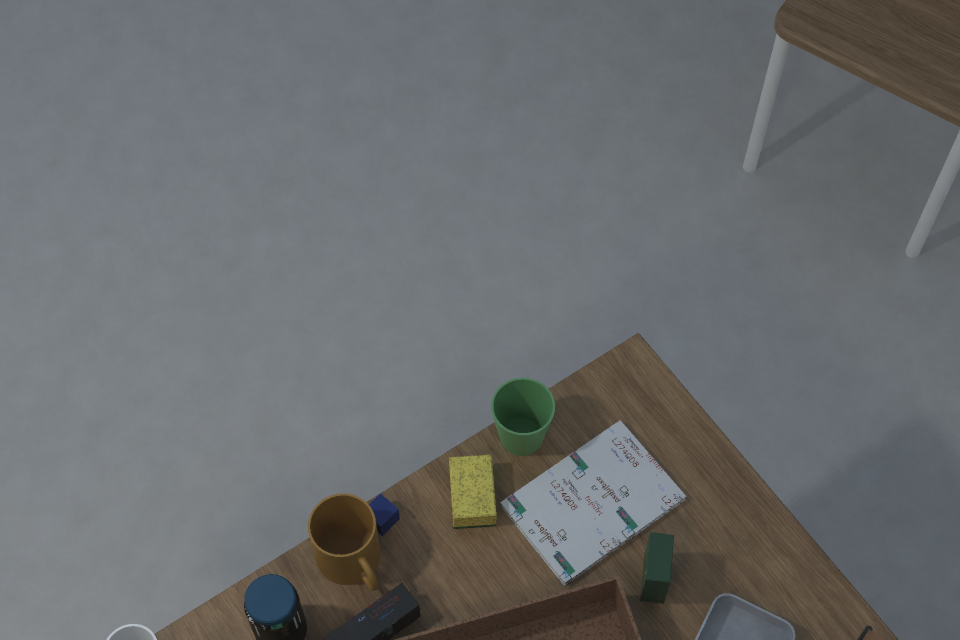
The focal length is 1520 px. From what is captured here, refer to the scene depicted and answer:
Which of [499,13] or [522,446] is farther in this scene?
[499,13]

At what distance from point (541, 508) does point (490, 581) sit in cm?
12.1

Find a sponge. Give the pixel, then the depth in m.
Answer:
[472, 491], 2.044 m

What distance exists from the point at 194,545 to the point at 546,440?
0.953 meters

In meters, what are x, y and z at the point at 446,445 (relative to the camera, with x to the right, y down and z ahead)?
(-0.064, 0.239, 2.906)

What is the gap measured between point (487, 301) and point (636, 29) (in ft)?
2.564

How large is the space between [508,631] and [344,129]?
5.120ft

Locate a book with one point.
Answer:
(592, 502)

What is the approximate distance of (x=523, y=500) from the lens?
6.780 ft

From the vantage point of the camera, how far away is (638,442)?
6.920 ft

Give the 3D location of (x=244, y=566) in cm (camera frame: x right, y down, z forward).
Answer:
(-43.1, 45.1, 278.6)

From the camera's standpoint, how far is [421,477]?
2098mm

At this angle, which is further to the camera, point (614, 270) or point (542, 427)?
point (614, 270)

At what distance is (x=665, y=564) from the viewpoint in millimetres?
1948

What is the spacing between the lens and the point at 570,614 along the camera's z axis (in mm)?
1998

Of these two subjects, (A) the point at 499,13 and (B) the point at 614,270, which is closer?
(B) the point at 614,270

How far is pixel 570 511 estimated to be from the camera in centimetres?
205.9

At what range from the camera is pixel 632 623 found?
6.290 ft

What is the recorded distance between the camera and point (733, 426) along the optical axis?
292.5cm
